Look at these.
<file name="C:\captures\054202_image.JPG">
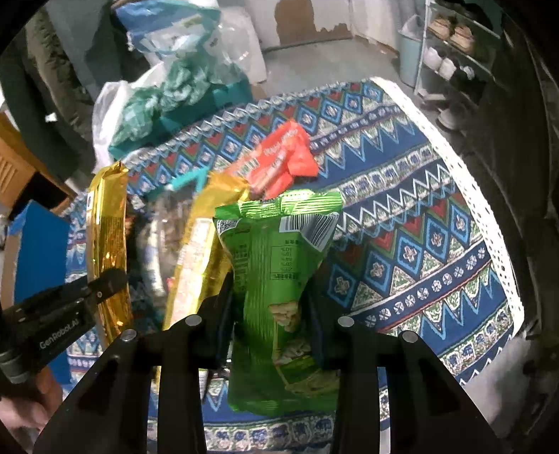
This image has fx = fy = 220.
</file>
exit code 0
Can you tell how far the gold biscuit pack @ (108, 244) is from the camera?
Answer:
146mm
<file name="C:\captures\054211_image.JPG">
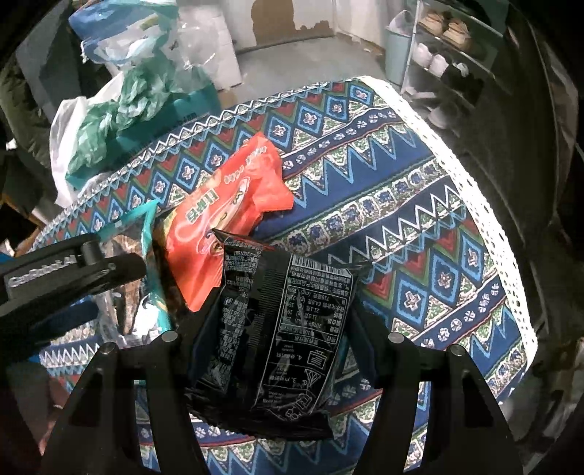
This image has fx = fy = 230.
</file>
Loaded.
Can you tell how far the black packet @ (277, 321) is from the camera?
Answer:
93mm
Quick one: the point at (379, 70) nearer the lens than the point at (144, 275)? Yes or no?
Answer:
no
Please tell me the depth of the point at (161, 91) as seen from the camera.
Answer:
272mm
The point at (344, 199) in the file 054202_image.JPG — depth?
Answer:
225mm
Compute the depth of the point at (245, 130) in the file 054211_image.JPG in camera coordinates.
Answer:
228mm
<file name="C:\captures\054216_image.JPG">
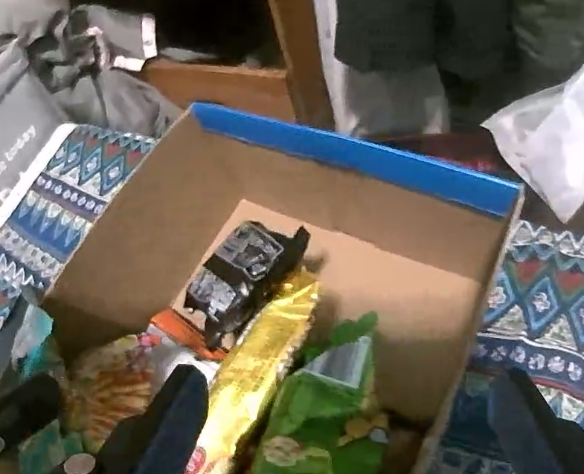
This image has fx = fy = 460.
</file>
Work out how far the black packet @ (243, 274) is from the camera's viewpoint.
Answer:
292mm
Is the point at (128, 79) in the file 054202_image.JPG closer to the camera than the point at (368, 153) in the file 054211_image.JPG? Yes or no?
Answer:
no
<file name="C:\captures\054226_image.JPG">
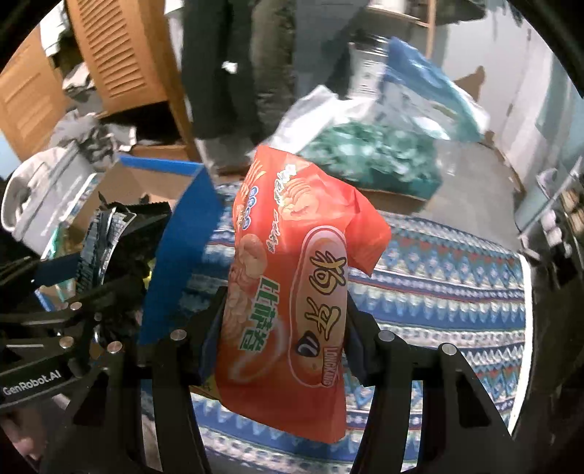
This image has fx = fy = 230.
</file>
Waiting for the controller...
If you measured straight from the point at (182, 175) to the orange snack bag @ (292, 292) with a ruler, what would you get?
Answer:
302mm
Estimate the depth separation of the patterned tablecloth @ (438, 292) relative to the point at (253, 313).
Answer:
196mm
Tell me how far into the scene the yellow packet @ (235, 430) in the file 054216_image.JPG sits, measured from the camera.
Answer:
217mm
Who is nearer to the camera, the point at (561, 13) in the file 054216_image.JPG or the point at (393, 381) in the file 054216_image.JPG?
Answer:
the point at (393, 381) in the file 054216_image.JPG
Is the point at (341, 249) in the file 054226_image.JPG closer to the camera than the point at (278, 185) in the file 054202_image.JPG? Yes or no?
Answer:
yes
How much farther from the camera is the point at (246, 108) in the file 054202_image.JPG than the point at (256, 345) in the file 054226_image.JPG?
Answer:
199mm
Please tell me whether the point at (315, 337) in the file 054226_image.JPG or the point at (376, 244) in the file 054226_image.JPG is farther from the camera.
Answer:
the point at (376, 244) in the file 054226_image.JPG
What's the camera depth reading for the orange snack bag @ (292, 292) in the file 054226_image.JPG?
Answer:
89mm
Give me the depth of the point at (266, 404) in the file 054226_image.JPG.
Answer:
76mm
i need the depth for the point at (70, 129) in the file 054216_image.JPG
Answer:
527mm
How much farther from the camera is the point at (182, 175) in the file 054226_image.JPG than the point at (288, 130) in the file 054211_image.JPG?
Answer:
94mm
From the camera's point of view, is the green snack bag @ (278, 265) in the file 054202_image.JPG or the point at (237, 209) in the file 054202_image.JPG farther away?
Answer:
the point at (237, 209) in the file 054202_image.JPG
